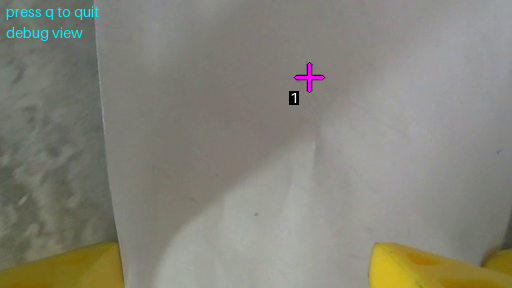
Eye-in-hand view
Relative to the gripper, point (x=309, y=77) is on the right.
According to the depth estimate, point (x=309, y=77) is 4.3 in from the camera.
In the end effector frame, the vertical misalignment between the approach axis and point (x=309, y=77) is 1.6 in up.
